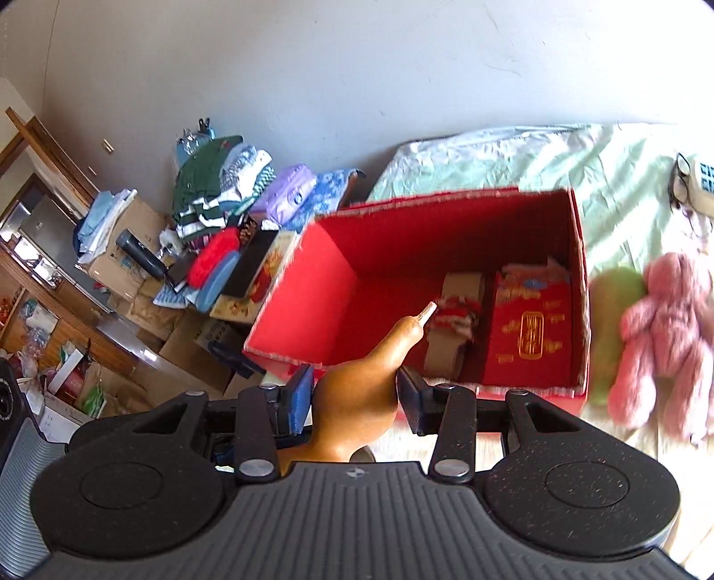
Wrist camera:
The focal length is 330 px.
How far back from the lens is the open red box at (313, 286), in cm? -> Looks like 39 cm.
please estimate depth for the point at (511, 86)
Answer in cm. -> Looks like 48 cm.
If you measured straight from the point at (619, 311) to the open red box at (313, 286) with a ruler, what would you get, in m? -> It's about 0.33 m.
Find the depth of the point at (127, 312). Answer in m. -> The point at (127, 312) sits about 1.09 m away.
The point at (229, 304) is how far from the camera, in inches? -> Depth: 24 in.
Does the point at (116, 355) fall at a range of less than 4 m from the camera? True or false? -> True
